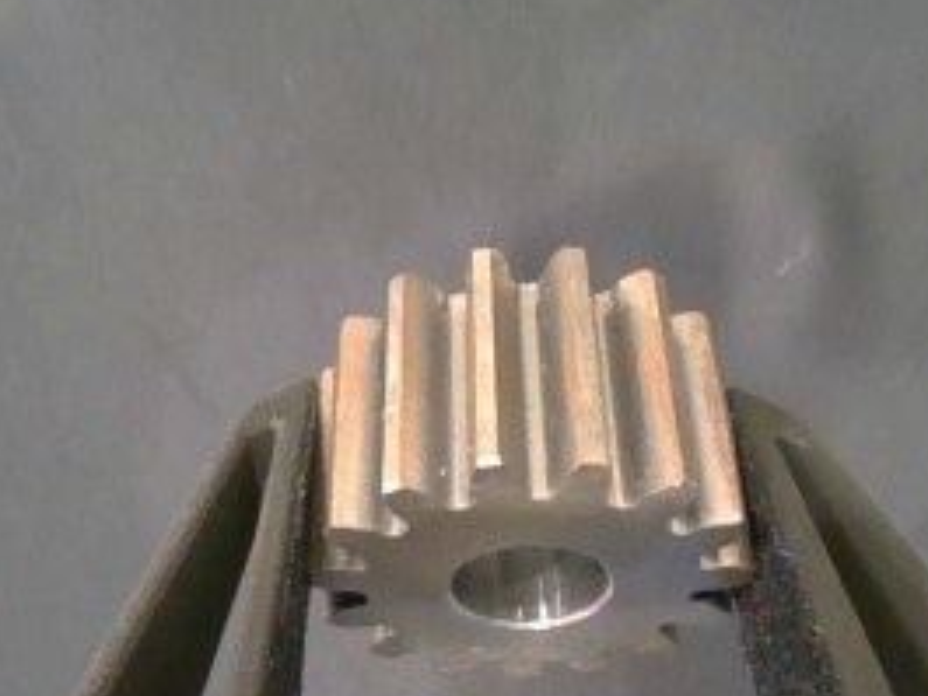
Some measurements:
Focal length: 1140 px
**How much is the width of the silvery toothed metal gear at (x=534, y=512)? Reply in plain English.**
That'd be about 38 mm.

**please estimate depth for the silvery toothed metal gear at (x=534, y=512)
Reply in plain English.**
About 104 mm.

